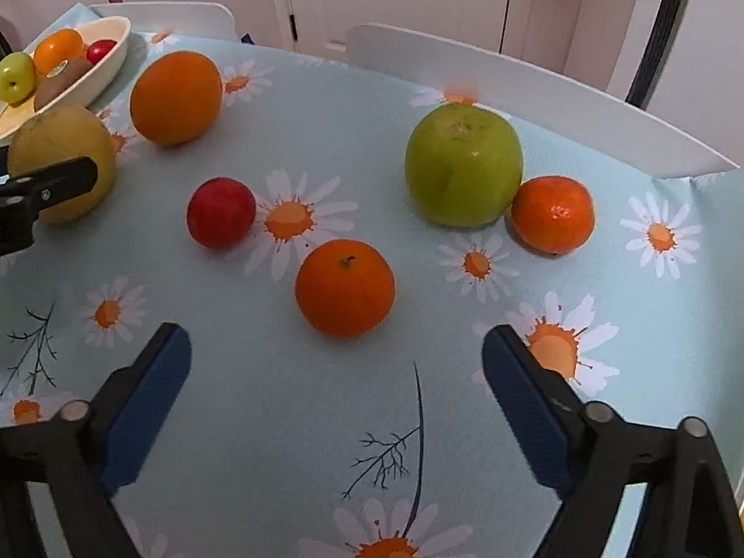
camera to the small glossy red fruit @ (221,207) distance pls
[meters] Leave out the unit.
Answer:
0.162
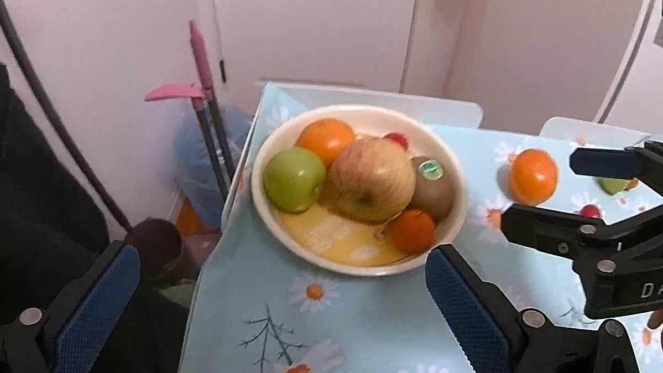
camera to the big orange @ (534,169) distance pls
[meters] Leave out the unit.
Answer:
0.280
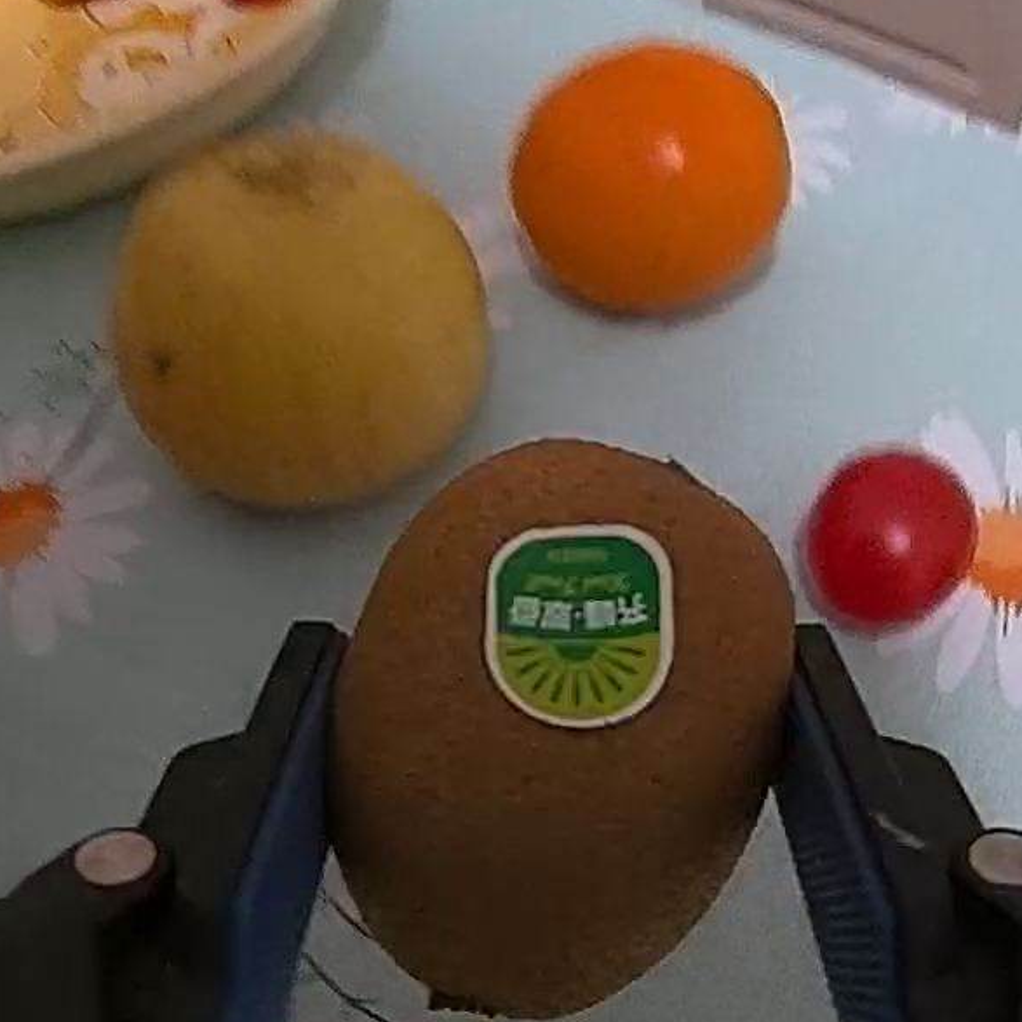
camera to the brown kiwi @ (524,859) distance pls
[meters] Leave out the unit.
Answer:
0.090
